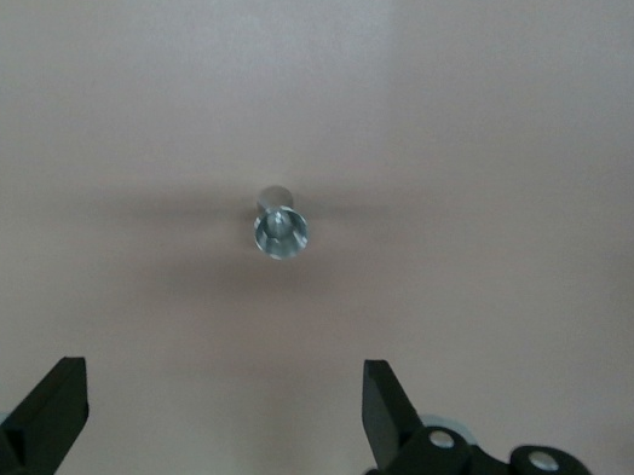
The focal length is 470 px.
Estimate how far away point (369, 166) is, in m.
0.520
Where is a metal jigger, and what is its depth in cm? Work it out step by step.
Location: (281, 227)
Endpoints: (254, 222), (306, 222)
Size in the image = 306 - 254 = 52 px
True size ~ 4.9 cm
Depth = focal length * true size / size in the image = 470 * 4.9 / 52 = 44.3 cm
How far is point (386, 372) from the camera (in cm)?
14.7
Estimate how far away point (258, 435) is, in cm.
59.0
